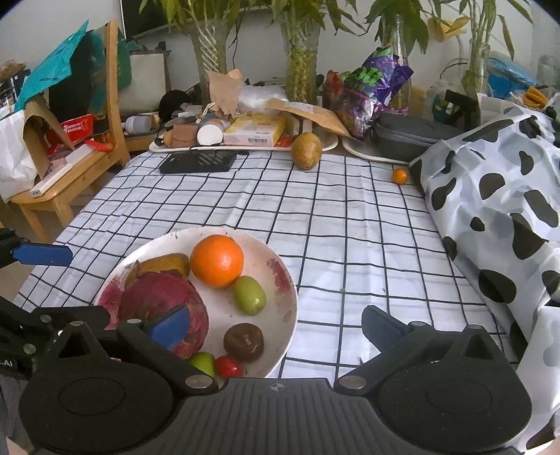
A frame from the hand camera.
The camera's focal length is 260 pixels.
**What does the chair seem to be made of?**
The chair seems to be made of wood.

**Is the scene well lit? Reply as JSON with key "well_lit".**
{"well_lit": true}

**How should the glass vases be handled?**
Gently, keeping them upright.

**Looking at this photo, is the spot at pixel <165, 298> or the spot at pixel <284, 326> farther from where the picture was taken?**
The spot at pixel <284, 326>

